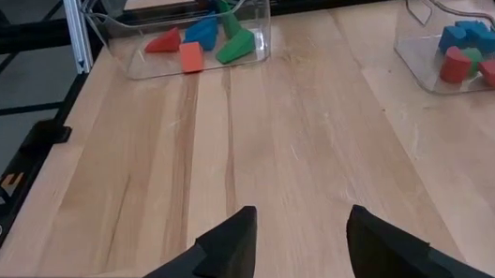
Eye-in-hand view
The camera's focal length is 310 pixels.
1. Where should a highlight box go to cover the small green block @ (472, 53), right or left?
right
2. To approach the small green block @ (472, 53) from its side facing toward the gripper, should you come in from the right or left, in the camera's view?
left
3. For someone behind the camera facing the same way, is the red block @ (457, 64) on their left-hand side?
no
